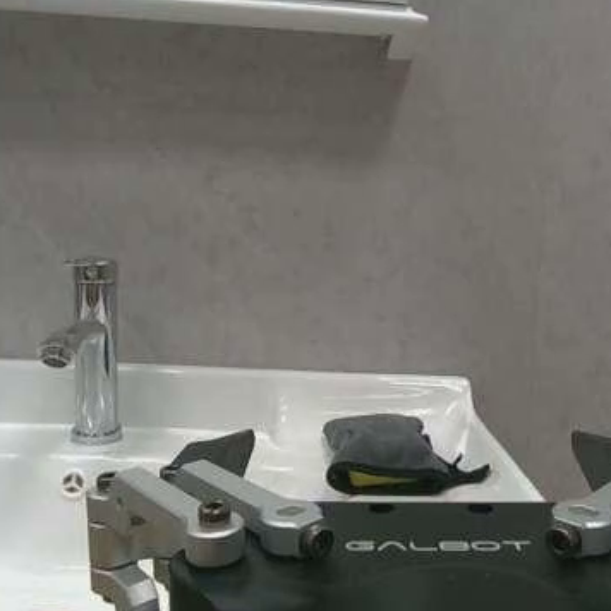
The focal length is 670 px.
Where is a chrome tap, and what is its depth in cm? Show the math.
Location: (93, 301)
Edge pixels: (75, 260), (81, 442)
Apparent size = √((81 − 75)² + (442 − 260)²) = 182 px
Physical size ≈ 18.8 cm
Depth = focal length × physical size / apparent size = 670 × 18.8 / 182 = 69.2 cm
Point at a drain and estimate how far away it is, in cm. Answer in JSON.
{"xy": [74, 481], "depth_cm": 62.9}
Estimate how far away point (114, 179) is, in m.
0.73
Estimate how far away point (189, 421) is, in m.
0.73
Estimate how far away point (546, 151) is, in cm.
76.6
